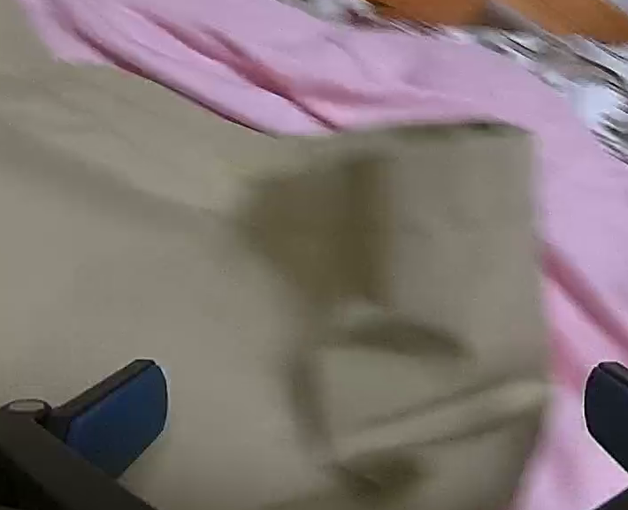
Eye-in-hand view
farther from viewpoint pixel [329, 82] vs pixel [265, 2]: Pixel [265, 2]
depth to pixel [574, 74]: 41.5 cm
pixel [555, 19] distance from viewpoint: 50.7 cm
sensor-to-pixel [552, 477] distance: 21.6 cm
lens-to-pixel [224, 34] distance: 36.1 cm
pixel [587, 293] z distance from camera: 29.3 cm
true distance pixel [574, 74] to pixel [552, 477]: 30.1 cm
